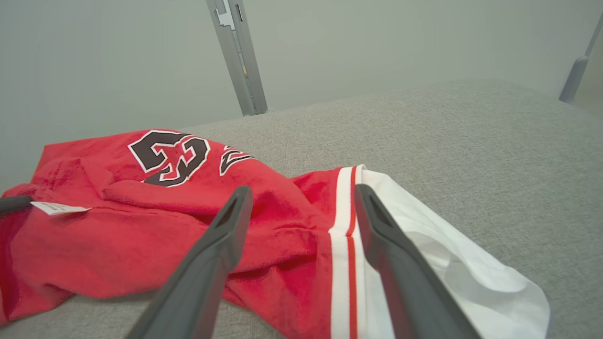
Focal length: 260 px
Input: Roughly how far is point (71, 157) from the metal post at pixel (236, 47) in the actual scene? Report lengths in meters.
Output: 0.482
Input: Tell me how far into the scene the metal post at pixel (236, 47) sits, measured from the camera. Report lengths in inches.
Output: 24.9
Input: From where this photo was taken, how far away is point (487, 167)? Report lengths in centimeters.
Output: 23.5
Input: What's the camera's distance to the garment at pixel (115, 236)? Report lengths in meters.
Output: 0.170
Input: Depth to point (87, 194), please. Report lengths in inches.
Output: 8.6
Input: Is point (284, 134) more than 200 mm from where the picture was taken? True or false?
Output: True
